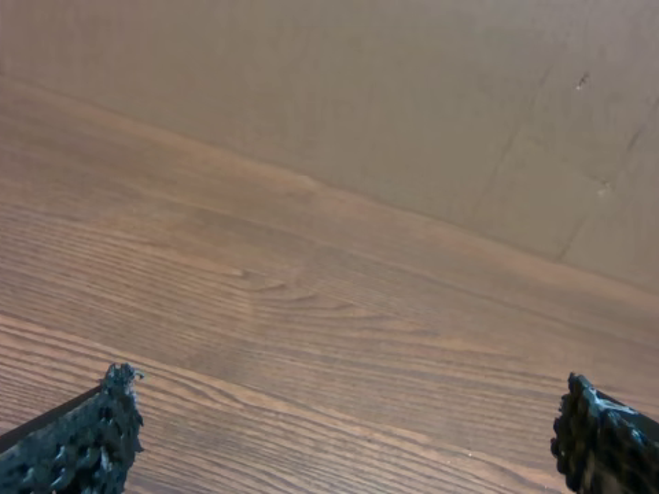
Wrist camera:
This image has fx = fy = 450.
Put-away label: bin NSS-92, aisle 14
What's the 3D distance the point at (x=398, y=406) to the spot at pixel (x=463, y=96)? Reply in plain English. Answer: ~39.8 cm
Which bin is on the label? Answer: The label says bin NSS-92.
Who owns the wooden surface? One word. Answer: Unknown.
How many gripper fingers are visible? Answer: Two fingers.
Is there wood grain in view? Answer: Yes, wood grain is visible.
